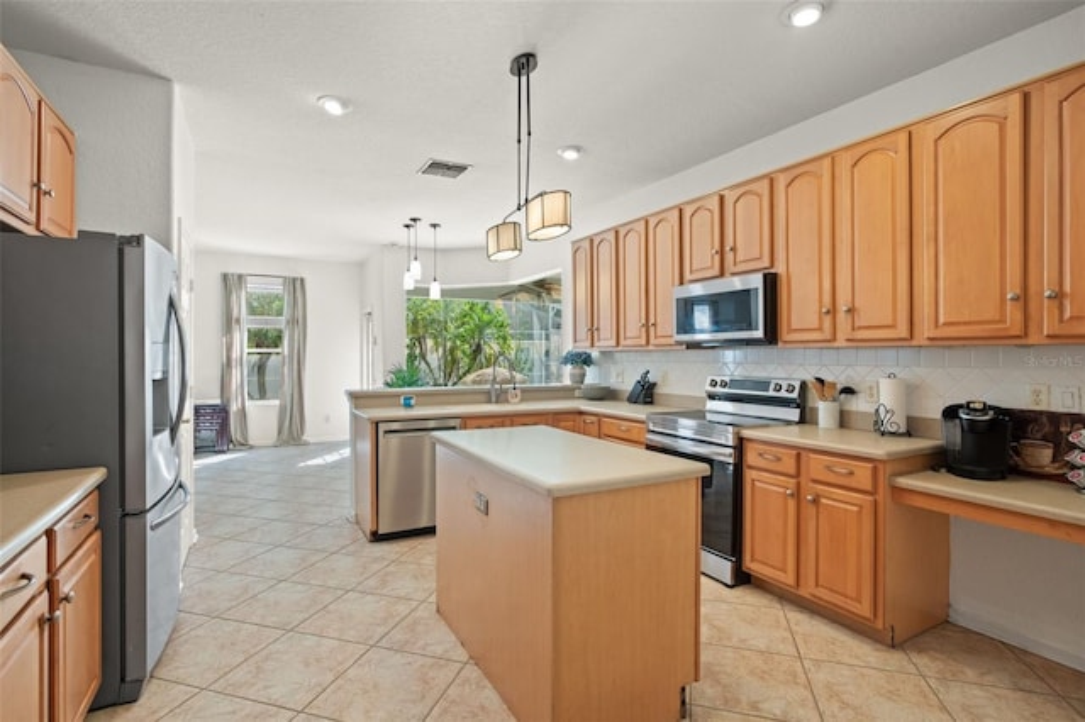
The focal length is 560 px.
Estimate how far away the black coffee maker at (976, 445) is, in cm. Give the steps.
Edges: (976, 400), (976, 479)
Real span ≈ 32.2 cm
Span in pixels = 479 − 400 = 79 px
Distance from the camera = focal length × real span / span in pixels = 560 × 32.2 / 79 = 228.3 cm
